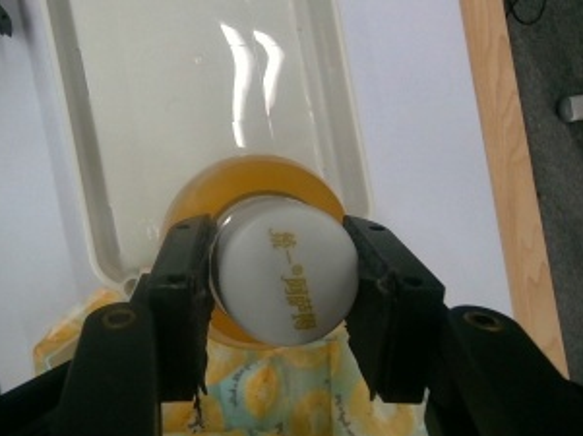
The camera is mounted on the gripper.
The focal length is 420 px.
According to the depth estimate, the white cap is three inches from the camera.
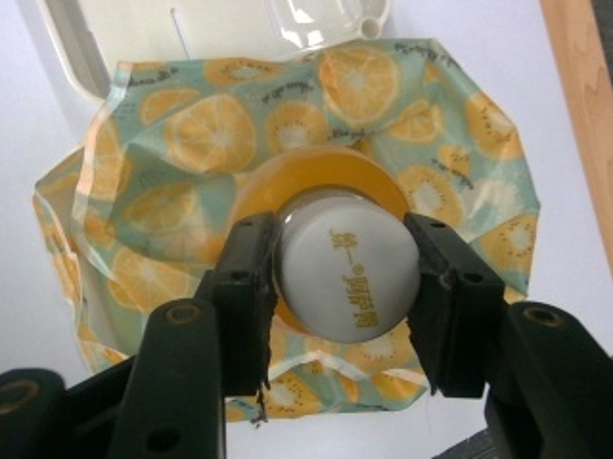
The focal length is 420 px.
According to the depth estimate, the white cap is three inches from the camera.
